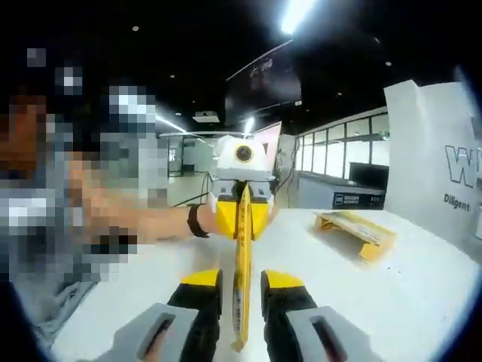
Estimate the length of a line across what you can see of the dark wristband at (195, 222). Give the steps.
Actual span ≈ 6.8 cm
Edges: (191, 206), (200, 237)
Span in pixels = √((200 - 191)² + (237 - 206)²) = 32 px
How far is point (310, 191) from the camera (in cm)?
257.5
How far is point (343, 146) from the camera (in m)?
3.673
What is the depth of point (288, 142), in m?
4.925
